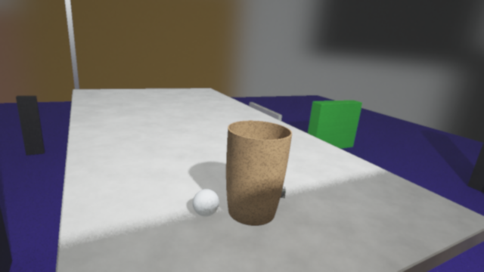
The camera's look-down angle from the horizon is 19°.
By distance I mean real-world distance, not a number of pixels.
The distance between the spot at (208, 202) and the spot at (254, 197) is 0.068 metres.
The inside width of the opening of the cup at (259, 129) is 0.089 metres.
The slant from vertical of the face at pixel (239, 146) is 0°.
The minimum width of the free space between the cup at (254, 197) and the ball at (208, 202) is 0.012 metres.
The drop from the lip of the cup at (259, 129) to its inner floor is 0.131 metres.
